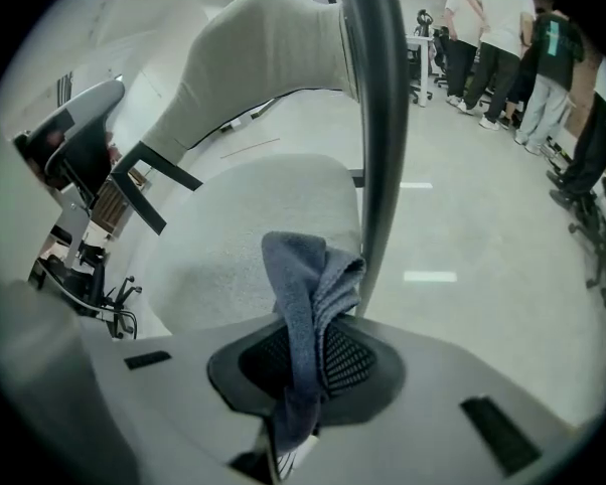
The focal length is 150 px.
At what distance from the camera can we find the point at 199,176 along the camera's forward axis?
1.640 m

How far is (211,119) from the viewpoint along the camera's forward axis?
11.29 inches

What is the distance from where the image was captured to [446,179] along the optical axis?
65.5cm

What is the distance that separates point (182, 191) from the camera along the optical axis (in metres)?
1.613

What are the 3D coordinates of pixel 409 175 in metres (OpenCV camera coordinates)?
(0.624, -0.394, 0.731)

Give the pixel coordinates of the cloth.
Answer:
[310,286]

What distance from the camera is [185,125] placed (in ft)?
0.872

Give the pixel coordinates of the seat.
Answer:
[254,236]

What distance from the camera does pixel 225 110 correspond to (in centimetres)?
27.9

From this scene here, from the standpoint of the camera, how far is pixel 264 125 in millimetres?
1839

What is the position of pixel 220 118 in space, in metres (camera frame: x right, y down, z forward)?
(-0.214, -0.315, 0.294)

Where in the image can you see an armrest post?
(376, 136)

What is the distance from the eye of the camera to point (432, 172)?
27.66 inches
